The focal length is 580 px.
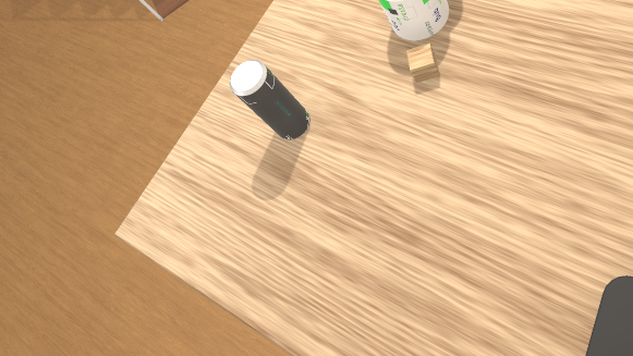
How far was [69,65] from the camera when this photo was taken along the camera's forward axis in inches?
97.79

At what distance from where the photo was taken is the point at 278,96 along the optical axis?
2.495 feet

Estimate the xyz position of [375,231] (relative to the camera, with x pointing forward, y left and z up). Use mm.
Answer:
(730, -75, -66)

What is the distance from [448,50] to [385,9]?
105 mm

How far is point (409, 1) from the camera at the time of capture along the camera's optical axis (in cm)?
73.7

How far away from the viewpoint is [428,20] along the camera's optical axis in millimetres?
774

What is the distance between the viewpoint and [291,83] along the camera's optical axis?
0.885 m

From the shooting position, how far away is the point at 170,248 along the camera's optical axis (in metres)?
0.858

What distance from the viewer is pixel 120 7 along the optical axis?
2.507 metres

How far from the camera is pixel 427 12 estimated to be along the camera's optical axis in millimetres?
762

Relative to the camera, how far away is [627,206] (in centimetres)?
60.9

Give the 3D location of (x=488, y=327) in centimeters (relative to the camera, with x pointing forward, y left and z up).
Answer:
(62.7, -18.8, -16.2)

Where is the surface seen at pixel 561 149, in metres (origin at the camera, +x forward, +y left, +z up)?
(0.665, -0.292, 0.033)
